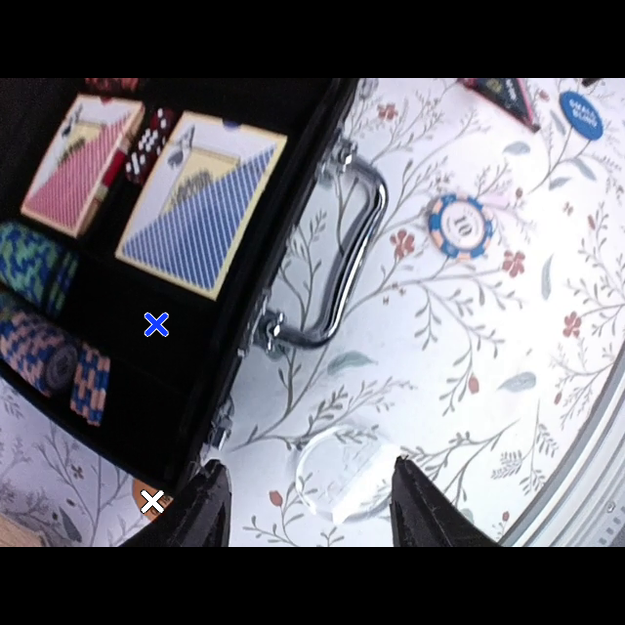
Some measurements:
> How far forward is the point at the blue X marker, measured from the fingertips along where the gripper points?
That'd be 78 millimeters.
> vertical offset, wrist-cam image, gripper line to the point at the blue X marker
Jog 11 millimeters up.
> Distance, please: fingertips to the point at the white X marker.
Something like 145 millimeters.
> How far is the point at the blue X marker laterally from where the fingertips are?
Approximately 79 millimeters to the left.
